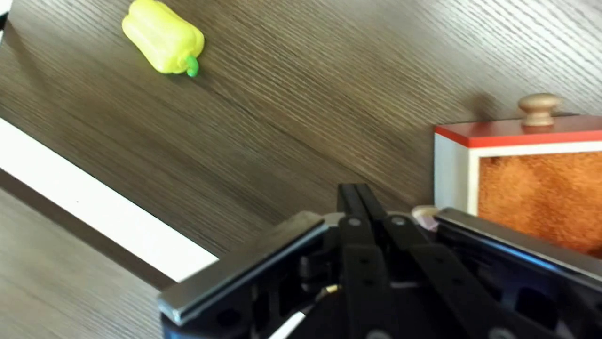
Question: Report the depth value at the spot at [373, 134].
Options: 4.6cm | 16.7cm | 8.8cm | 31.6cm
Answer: 31.6cm

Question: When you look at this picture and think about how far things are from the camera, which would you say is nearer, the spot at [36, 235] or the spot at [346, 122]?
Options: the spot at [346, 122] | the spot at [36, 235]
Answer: the spot at [346, 122]

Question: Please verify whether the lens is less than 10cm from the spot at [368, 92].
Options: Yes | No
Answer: No

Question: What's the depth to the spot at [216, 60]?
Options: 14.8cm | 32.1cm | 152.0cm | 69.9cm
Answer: 32.1cm

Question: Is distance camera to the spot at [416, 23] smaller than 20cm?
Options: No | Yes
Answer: No

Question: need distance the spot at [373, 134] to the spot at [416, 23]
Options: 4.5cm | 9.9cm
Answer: 9.9cm

